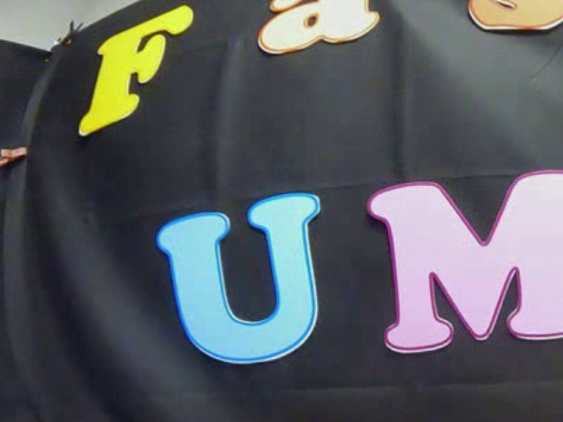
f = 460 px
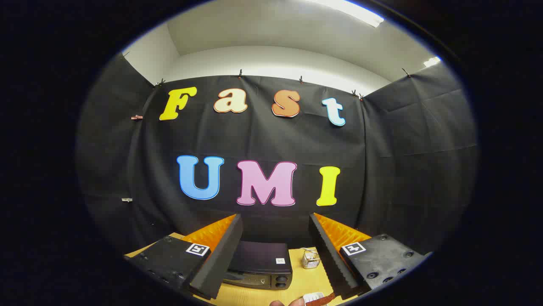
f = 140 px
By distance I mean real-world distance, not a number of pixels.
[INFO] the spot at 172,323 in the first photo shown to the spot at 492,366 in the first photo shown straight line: 0.64 m
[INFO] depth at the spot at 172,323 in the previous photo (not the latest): 0.92 m
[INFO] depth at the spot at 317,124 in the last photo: 0.92 m
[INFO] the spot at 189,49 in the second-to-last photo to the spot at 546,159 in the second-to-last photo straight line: 0.85 m
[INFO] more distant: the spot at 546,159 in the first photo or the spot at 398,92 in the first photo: the spot at 398,92 in the first photo
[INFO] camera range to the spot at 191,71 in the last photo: 1.02 m
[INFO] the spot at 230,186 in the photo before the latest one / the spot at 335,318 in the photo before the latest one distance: 0.36 m
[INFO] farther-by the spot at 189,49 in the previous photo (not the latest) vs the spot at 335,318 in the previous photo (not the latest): 0.24 m
